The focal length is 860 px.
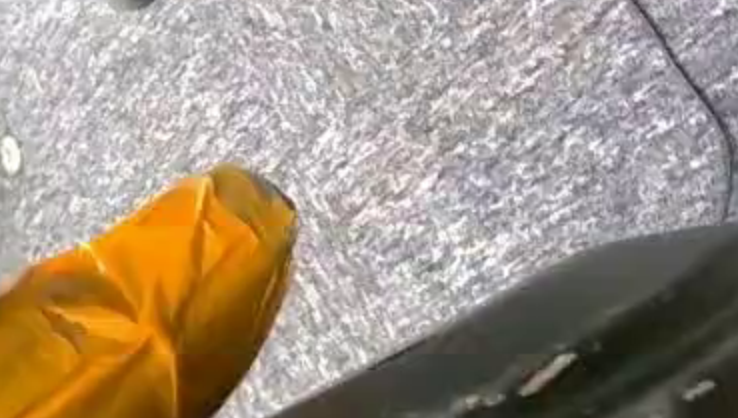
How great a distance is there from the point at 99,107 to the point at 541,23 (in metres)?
0.67

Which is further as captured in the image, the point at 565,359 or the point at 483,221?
the point at 483,221

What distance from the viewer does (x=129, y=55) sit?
112.8 cm

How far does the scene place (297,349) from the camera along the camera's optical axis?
1032mm

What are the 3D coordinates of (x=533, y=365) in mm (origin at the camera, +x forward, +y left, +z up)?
(67, -12, -12)

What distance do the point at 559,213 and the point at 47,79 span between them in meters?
0.81

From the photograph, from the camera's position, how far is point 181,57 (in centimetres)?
106.9

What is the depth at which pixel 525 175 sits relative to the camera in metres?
0.83

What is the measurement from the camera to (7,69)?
1.30 metres

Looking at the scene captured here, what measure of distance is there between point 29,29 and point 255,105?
47.4 cm

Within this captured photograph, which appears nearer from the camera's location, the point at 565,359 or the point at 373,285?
the point at 565,359

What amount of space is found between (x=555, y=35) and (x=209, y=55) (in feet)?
1.45

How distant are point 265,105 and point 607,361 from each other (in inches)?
37.64

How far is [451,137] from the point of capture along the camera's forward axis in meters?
0.87

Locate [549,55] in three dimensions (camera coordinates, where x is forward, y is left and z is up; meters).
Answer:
(0.794, -0.159, 0.139)

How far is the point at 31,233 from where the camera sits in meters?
1.33

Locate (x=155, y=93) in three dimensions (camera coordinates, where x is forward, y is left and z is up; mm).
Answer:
(1111, 284, 153)

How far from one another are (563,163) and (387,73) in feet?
0.68

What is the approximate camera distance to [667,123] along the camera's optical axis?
74.5 centimetres

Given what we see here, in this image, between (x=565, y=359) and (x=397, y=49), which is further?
(x=397, y=49)

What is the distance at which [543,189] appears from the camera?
0.82 m
